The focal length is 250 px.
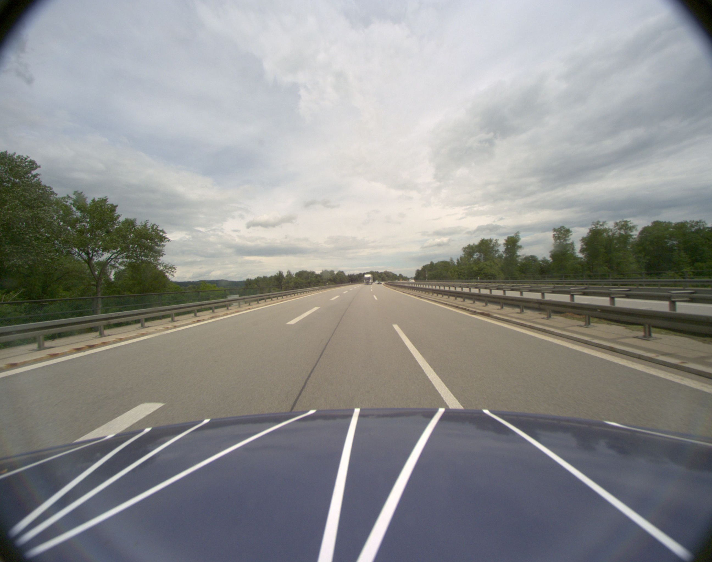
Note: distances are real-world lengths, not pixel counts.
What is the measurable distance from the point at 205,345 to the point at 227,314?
6.48m

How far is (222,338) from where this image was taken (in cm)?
748

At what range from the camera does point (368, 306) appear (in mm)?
15634

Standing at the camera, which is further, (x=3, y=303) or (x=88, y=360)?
(x=3, y=303)

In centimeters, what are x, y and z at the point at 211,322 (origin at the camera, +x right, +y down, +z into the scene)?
(-630, 164, 1077)

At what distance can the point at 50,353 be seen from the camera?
5.97 meters

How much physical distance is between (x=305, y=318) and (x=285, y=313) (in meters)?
2.35

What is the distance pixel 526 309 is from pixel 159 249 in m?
64.5

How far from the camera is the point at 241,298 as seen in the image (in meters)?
14.6

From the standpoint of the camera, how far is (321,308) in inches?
596

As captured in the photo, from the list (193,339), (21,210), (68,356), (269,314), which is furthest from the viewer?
(21,210)

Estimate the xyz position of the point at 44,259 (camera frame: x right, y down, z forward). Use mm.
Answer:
(-37314, -2872, 29801)

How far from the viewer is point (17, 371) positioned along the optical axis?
4786mm

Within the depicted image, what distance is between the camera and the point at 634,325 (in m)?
4.98

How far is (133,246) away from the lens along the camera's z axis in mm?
45766

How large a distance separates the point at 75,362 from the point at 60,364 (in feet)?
1.18

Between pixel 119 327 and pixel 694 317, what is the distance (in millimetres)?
16570

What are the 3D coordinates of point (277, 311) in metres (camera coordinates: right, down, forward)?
(-4.50, 1.56, 14.04)

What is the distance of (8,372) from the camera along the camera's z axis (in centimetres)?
470

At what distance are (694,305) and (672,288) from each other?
61.8ft

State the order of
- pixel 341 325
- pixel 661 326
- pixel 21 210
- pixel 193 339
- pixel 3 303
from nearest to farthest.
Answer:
pixel 661 326 → pixel 193 339 → pixel 341 325 → pixel 3 303 → pixel 21 210

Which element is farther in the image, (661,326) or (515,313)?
(515,313)

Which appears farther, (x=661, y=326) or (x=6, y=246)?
(x=6, y=246)
